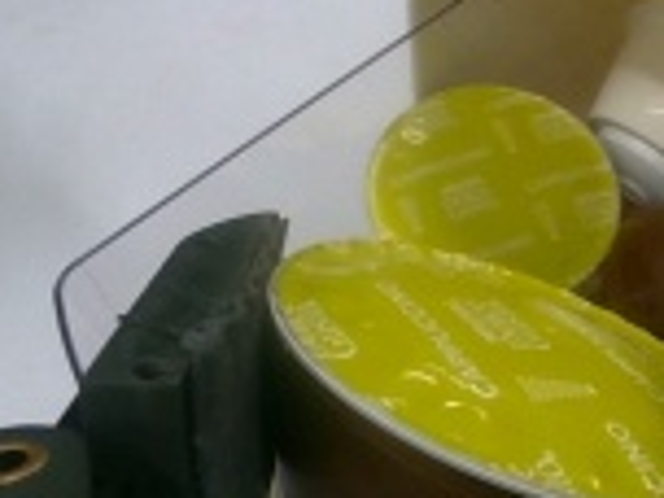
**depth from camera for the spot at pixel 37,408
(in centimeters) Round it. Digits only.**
33

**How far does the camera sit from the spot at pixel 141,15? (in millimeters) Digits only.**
497

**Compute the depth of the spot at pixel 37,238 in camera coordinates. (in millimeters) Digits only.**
389

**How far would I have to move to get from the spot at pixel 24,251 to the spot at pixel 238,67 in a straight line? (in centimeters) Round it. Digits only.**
14

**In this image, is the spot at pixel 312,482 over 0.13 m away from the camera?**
nope

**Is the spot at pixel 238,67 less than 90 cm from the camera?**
yep

